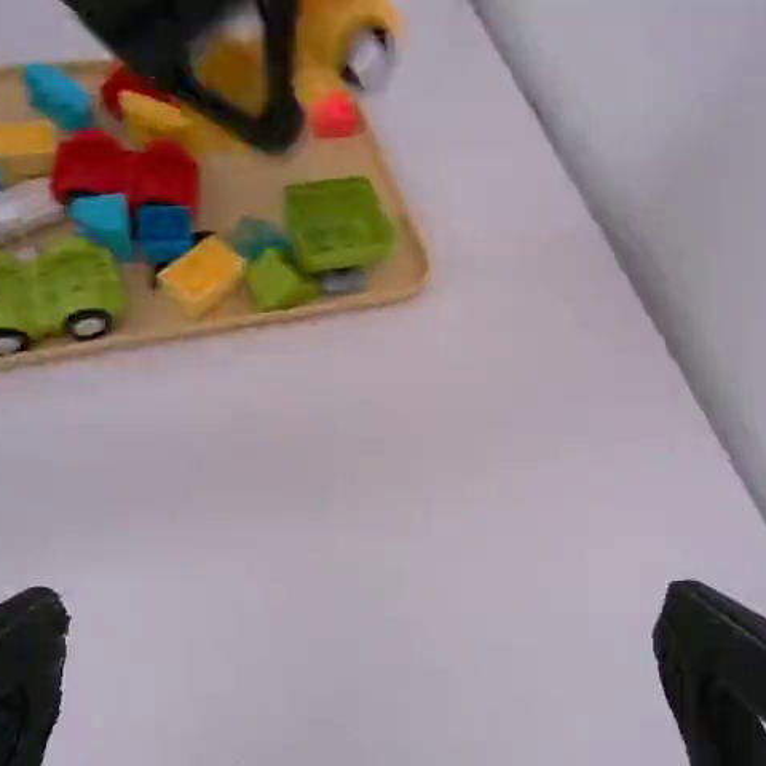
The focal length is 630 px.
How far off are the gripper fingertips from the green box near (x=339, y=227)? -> ~368 mm.
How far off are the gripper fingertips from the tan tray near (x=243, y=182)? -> ~434 mm.
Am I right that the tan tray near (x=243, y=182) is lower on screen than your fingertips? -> No.
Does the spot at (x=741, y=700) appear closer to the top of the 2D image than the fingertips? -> No.
